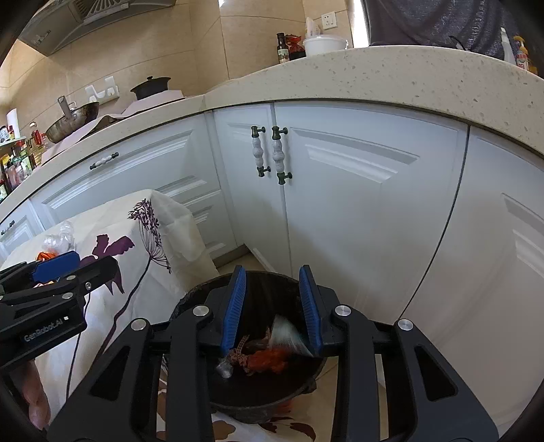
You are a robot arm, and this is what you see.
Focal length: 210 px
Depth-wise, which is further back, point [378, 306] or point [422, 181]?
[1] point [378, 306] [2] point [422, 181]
1
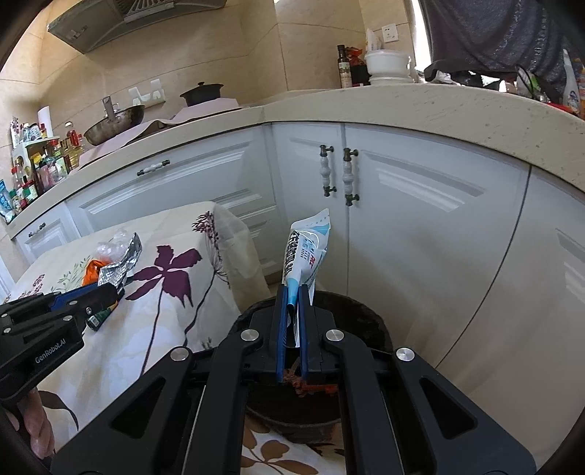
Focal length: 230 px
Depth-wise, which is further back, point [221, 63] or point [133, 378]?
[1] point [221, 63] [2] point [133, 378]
1
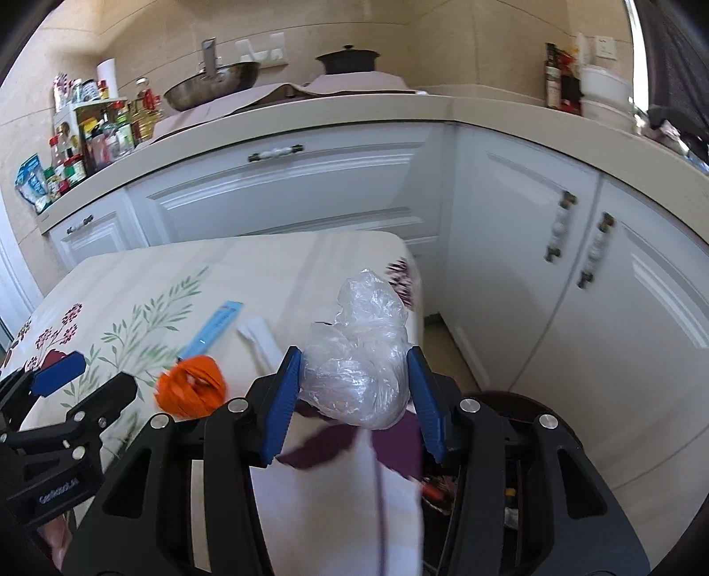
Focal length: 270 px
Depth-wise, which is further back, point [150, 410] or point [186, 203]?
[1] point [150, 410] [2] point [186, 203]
2
